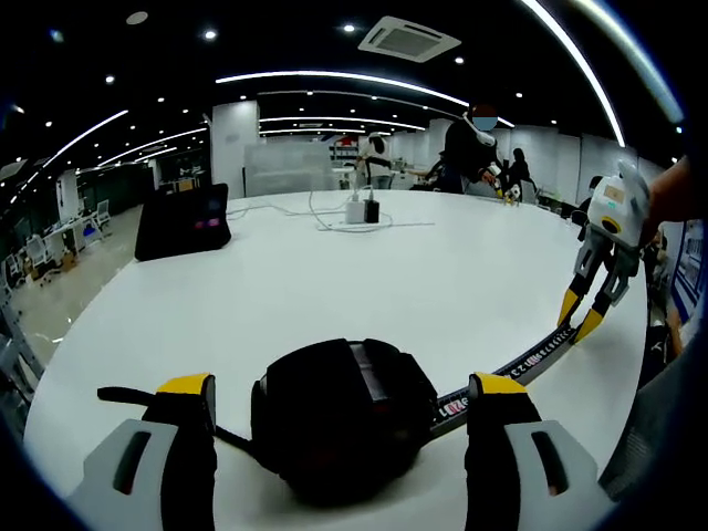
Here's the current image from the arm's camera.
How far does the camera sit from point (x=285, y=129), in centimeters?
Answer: 533.6 centimeters
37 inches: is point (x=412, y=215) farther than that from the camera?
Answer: Nope
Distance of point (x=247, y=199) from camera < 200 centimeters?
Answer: Yep
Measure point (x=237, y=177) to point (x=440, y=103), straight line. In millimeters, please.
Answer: 5210 millimeters
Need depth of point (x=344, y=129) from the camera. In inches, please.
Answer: 212.1 inches
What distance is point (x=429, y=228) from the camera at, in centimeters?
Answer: 56.3 centimeters
